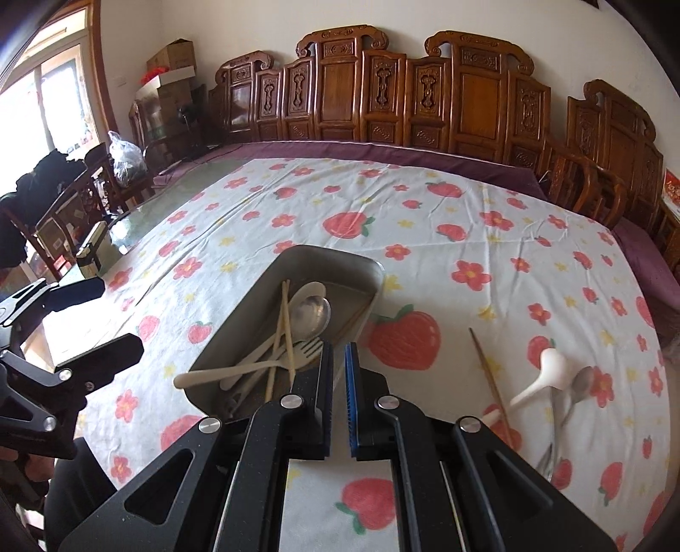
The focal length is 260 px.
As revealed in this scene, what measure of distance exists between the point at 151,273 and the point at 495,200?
69.1cm

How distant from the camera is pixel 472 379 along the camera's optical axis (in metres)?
0.22

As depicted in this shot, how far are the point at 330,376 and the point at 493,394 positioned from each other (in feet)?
0.66

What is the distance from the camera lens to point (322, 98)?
1122mm

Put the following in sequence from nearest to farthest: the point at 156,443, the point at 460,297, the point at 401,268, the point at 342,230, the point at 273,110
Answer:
1. the point at 156,443
2. the point at 460,297
3. the point at 401,268
4. the point at 342,230
5. the point at 273,110

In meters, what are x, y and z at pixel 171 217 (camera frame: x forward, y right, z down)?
(0.532, -0.411, -0.171)

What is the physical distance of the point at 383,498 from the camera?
0.15 m

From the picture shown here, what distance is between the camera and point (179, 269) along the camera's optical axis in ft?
1.24

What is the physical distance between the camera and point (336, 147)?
110.4 cm

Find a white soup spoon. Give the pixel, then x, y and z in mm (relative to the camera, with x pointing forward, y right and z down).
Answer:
(548, 370), at (191, 213, 84)

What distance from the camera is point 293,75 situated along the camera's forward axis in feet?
3.62

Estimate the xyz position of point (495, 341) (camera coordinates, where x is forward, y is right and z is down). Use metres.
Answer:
(0.245, 0.172, 0.060)

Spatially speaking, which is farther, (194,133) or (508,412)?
(194,133)

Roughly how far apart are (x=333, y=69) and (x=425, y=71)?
47.1 centimetres

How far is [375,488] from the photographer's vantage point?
0.534ft

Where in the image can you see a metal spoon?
(580, 382)

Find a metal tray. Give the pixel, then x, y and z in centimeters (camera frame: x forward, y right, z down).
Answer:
(255, 289), at (26.0, -8.5, 0.3)

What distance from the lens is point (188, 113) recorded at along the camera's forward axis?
1.22 meters

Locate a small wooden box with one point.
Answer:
(91, 251)

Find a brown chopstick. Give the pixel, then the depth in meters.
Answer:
(488, 370), 0.223 meters

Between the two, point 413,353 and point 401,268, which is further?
point 401,268

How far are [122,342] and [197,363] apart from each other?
11.2cm
